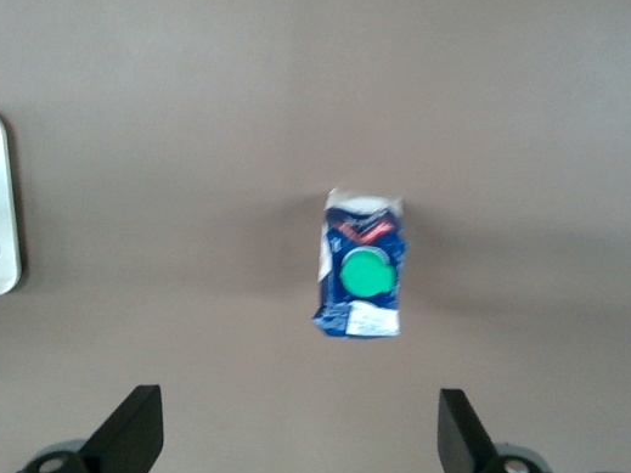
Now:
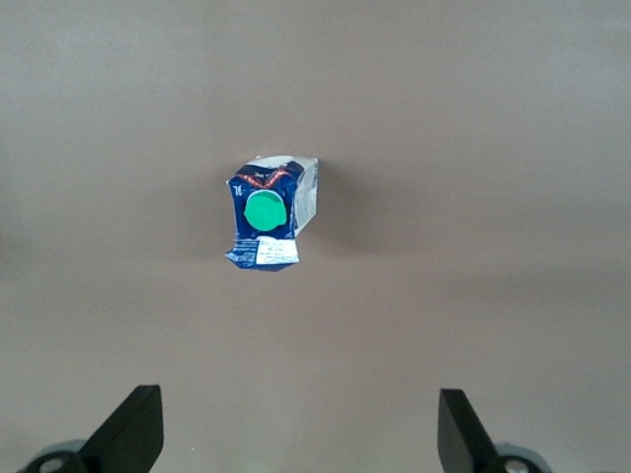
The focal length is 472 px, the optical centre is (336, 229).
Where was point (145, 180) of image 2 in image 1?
[204, 202]
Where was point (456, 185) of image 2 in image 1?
[554, 246]
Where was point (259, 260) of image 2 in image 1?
[351, 330]
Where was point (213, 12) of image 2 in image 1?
[306, 26]
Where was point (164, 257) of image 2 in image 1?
[215, 288]
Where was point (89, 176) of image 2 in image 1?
[143, 192]
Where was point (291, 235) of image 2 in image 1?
[393, 304]
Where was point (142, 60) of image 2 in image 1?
[220, 70]
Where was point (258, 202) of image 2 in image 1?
[359, 263]
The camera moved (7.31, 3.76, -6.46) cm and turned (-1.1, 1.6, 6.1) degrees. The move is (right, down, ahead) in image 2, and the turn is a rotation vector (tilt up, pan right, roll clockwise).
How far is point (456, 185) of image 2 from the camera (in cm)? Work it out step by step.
Match in image 1: (554, 246)
Lens distortion: small
Without the rotation = (554, 246) rotated by (1.1, -1.6, -6.1) degrees = (538, 215)
Shift in x = 538 - 456 = 82 px
Pixels from centre = 538 - 336 = 202 px
Depth = (focal length * move right - pixels from centre * move ahead) / shift = (472 * 7.31 - 202 * (-6.46)) / 82 = (3450.32 - (-1304.92)) / 82 = 4755.24 / 82 = 58.0 cm
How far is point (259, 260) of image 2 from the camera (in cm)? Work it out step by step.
Match in image 1: (351, 330)
Lens distortion: small
Without the rotation = (351, 330) rotated by (1.1, -1.6, -6.1) degrees = (348, 319)
Shift in x = 348 - 259 = 89 px
Pixels from centre = 348 - 336 = 12 px
Depth = (focal length * move right - pixels from centre * move ahead) / shift = (472 * 7.31 - 12 * (-6.46)) / 89 = (3450.32 - (-77.52)) / 89 = 3527.84 / 89 = 39.6 cm
